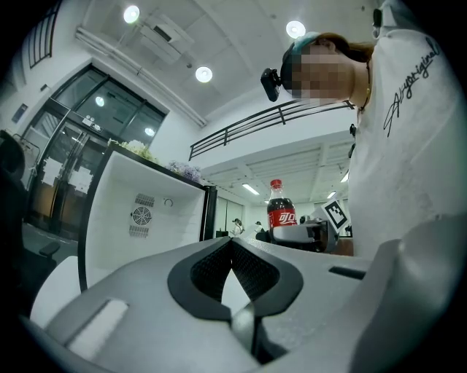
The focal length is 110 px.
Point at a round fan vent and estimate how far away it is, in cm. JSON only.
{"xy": [141, 216], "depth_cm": 40.1}
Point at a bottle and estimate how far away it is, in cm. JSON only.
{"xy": [281, 209], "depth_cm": 22.1}
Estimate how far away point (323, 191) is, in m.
3.86
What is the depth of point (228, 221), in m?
5.56
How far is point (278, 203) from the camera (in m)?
0.23
